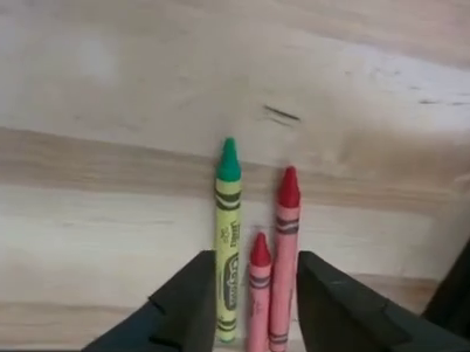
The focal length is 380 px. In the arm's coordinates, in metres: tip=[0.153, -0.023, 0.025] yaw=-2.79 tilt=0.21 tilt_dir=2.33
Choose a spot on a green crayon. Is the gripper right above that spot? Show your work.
Green crayon: at (227, 234)
Spot straight below the gripper: (247, 205)
Offset right in the picture ≈ -0.008 m
Offset up in the picture ≈ -0.008 m
Picture right, in the arm's axes = (cos(yaw), sin(yaw)) = (cos(-2.79), sin(-2.79)) = (-0.939, -0.344)
Picture up, in the arm's axes = (-sin(yaw), cos(yaw)) = (0.344, -0.939)
Move = offset right × picture right + offset up × picture up = -0.008 × (-0.939, -0.344) + (-0.008) × (0.344, -0.939) = (0.005, 0.010) m
Target = tip + move = (0.153, -0.023) + (0.005, 0.010) = (0.158, -0.013) m
Length of the move = √(0.005² + 0.010²) = 0.011 m
Lined up (within 0.02 m)? 0.011 < 0.02, so yes
